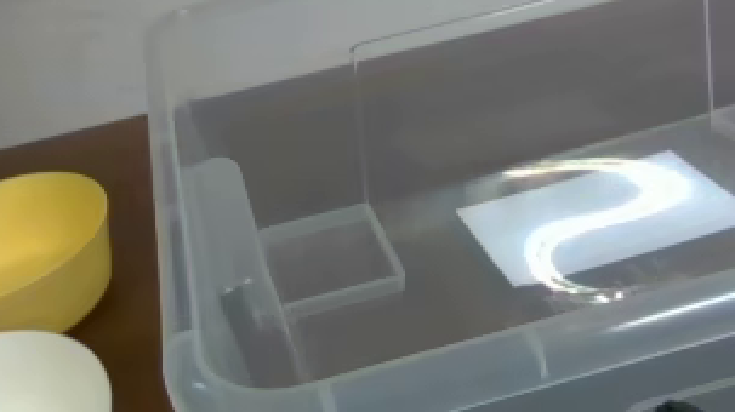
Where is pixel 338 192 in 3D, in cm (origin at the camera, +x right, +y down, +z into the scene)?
(-1.7, -0.8, 43.6)

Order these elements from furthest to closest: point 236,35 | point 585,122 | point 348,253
point 585,122, point 348,253, point 236,35

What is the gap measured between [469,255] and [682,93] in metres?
0.164

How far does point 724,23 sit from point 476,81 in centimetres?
13.9

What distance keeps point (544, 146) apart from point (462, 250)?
92 mm

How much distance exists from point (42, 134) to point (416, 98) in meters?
0.345

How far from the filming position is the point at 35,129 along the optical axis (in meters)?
0.605

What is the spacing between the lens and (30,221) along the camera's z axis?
16.99 inches

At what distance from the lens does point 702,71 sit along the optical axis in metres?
0.456

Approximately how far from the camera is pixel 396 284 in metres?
0.387

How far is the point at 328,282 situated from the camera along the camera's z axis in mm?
396

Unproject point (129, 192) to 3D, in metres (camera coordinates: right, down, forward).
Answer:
(-0.159, -0.009, 0.512)

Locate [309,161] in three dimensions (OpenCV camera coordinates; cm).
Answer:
(-3.2, -2.4, 42.2)

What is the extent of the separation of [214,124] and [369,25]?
0.093m

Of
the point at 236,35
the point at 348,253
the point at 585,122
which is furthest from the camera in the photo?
the point at 585,122

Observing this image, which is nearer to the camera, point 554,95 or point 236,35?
point 236,35

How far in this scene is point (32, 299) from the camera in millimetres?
358

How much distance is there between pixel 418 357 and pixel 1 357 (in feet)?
0.751

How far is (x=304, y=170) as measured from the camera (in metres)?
0.424

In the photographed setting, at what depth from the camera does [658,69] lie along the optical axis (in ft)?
1.469

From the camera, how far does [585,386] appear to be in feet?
0.595
